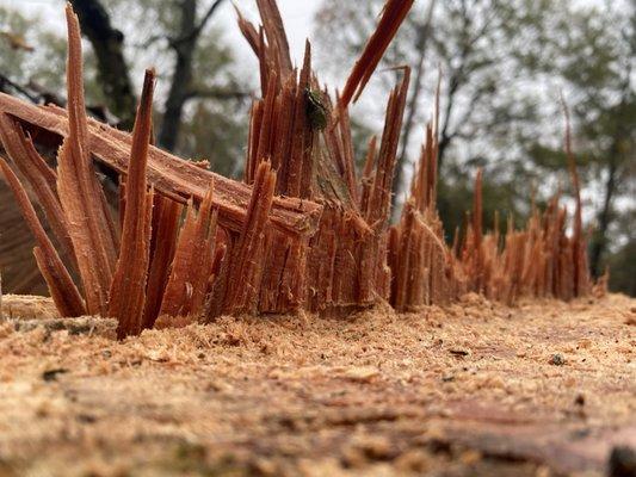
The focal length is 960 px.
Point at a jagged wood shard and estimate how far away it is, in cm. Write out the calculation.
Location: (135, 225)
Edges: (125, 335), (149, 70)
Size in the image = √((149 − 125)² + (335 − 70)²) = 266 px
Actual size ≈ 12.5 cm
Depth = focal length × actual size / size in the image = 960 × 12.5 / 266 = 45.1 cm
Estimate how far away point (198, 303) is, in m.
0.48
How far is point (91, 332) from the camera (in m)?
0.43
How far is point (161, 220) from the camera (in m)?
0.49
